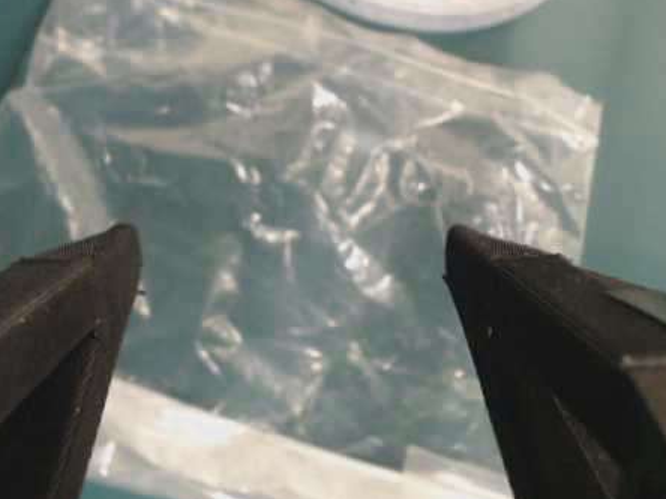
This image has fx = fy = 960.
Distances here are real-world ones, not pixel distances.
the spot at pixel (131, 123)–the spot at pixel (387, 201) distance: 3.8 inches
the spot at pixel (174, 466) distance to camera: 11.5 inches
d(the spot at pixel (197, 189), the spot at pixel (632, 194)): 6.8 inches
true distance the spot at pixel (599, 179) to the spot at pixel (434, 234): 3.1 inches
the spot at pixel (387, 201) depth estimate: 13.6 inches
the spot at pixel (434, 234) distance to camera: 13.6 inches
camera range to the spot at pixel (131, 123): 13.4 inches
